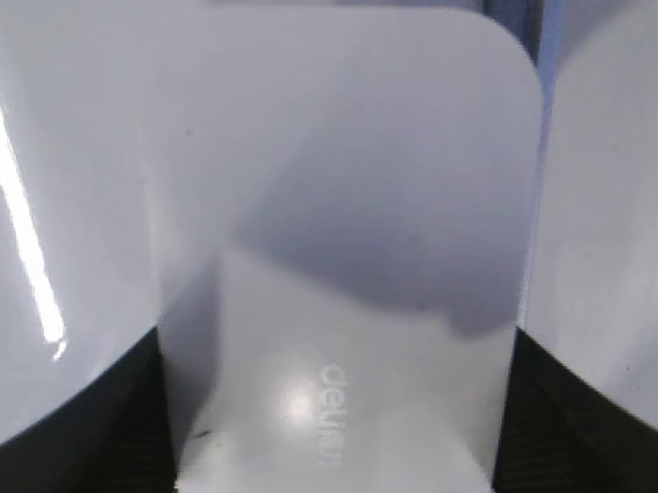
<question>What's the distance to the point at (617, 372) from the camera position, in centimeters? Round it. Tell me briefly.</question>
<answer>It's 20cm away.</answer>
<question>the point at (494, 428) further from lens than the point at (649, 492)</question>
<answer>yes</answer>
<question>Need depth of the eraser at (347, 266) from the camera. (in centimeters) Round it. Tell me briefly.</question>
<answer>Close to 10cm.</answer>
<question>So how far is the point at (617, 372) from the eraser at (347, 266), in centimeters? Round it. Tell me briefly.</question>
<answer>roughly 14cm</answer>
